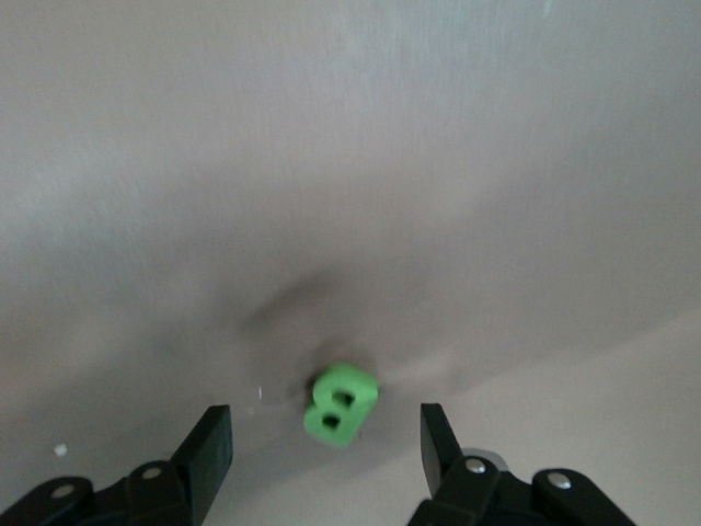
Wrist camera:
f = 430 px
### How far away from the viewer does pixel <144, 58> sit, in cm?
Maybe 13.7 cm.

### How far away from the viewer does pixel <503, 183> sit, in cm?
Maybe 15.6 cm.

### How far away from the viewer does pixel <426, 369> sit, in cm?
Maybe 17.8 cm.

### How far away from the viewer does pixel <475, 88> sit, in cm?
Maybe 14.5 cm.

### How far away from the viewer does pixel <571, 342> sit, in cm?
Maybe 17.7 cm.

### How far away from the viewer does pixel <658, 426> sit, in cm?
Maybe 19.2 cm.

